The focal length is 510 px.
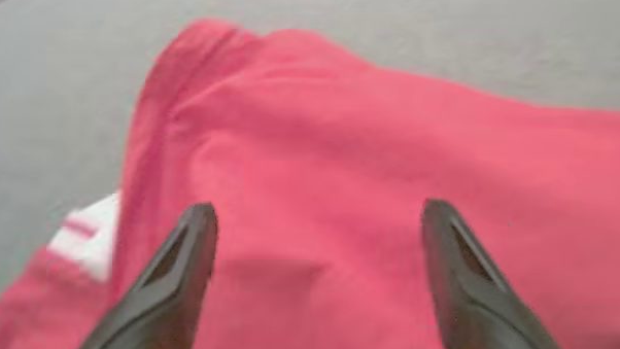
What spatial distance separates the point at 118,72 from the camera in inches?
12.21

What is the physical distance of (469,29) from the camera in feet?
0.857

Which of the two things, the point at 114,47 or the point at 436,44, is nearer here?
the point at 436,44

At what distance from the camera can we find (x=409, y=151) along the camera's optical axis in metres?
0.150

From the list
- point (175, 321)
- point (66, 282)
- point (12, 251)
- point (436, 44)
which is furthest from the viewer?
point (436, 44)

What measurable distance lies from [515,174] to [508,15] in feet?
0.527

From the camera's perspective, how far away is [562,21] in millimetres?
251

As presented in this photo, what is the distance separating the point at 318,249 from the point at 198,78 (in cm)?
10.8

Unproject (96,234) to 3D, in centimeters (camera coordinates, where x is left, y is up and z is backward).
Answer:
(7.8, -2.2, -18.6)

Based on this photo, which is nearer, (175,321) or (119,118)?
(175,321)

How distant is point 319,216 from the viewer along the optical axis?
152 millimetres

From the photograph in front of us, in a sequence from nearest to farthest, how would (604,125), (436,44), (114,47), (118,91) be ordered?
(604,125) < (436,44) < (118,91) < (114,47)

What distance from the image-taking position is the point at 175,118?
20.4 cm

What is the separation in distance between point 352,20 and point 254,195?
0.553 ft

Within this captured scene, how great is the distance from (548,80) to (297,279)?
0.147m

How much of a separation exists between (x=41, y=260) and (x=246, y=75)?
0.105 metres

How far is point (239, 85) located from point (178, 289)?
0.122 m

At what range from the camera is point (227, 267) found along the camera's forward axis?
0.148 m

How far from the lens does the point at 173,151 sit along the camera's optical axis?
0.194 meters

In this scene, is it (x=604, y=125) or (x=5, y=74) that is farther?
(x=5, y=74)

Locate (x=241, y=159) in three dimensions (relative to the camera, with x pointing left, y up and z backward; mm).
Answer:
(24, 5, -176)

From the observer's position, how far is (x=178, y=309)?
0.269 ft

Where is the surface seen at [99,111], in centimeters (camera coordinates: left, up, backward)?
(11.6, 3.5, -28.1)
